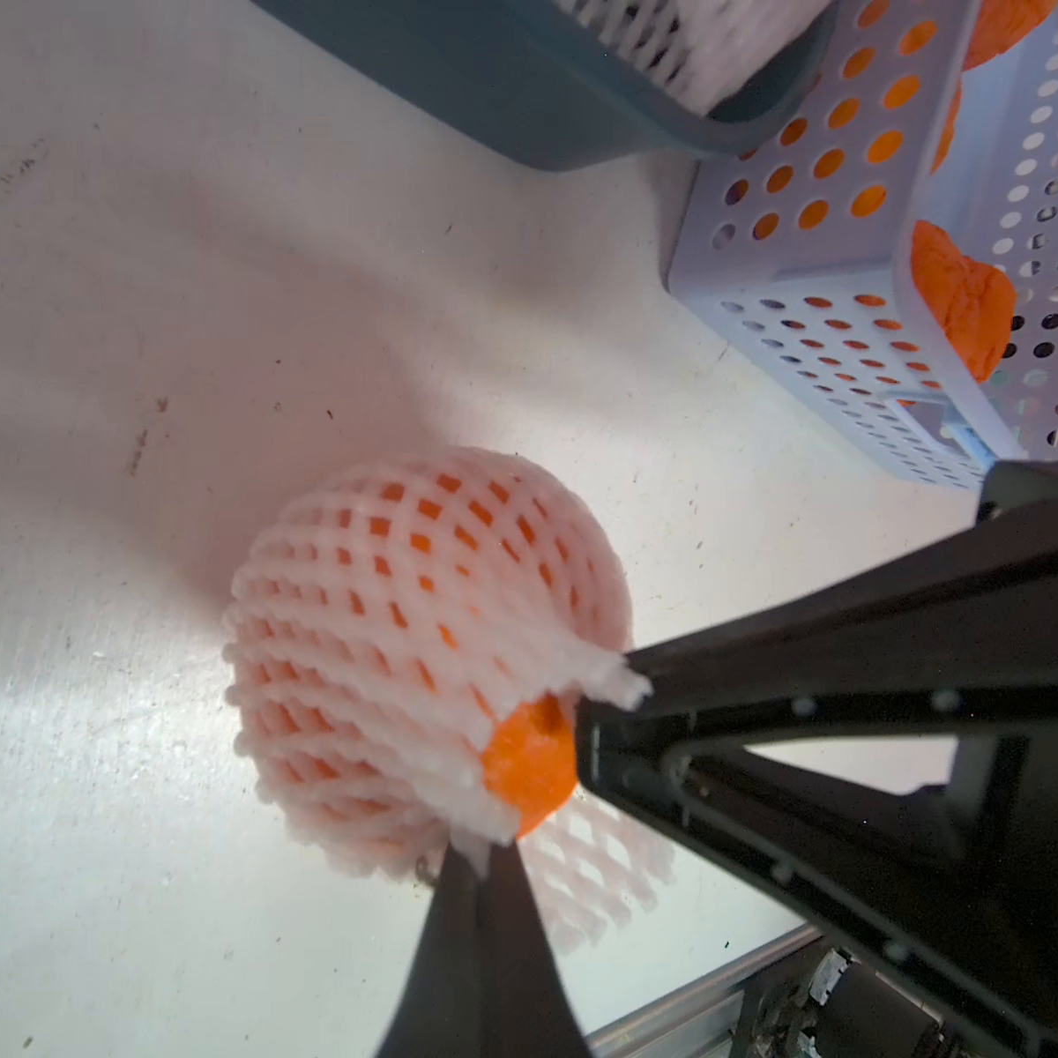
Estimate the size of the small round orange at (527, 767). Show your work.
Physical size ≈ 1.7 cm
Edge pixels: (495, 795), (573, 729)
Size in the image = √((573 − 495)² + (795 − 729)²) = 102 px
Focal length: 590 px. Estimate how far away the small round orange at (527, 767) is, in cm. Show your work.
Distance = focal length × physical size / size in the image = 590 × 1.7 / 102 = 9.8 cm
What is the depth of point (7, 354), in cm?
11.5
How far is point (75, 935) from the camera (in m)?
0.141
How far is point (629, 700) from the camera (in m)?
0.093
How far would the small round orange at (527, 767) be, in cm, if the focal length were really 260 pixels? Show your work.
Distance = focal length × physical size / size in the image = 260 × 1.7 / 102 = 4.3 cm
